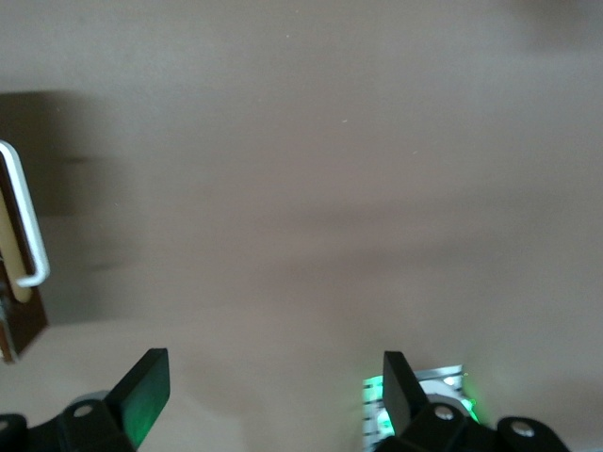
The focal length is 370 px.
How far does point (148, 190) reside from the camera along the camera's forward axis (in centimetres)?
55.5

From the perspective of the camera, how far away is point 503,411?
75.8 centimetres

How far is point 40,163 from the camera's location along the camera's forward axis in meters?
0.528

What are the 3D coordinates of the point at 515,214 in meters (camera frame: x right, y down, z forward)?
(0.370, -0.023, 0.632)

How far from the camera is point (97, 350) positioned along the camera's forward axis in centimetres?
62.0

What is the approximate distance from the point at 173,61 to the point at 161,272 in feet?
1.058

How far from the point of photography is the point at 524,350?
2.358 ft

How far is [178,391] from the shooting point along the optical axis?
660mm

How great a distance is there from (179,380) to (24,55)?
558 millimetres

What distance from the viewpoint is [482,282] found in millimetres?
665

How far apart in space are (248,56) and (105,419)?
0.509 metres

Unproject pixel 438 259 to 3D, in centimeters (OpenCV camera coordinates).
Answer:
(23.8, 5.6, 64.1)

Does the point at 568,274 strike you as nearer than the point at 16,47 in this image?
No

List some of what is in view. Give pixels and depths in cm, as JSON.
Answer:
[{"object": "handle", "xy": [31, 227], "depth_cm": 40.9}]

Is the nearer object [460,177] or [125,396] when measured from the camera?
[125,396]

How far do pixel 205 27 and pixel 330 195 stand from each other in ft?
0.984

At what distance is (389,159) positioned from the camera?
22.88 inches

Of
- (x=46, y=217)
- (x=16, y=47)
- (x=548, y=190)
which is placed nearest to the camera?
(x=16, y=47)
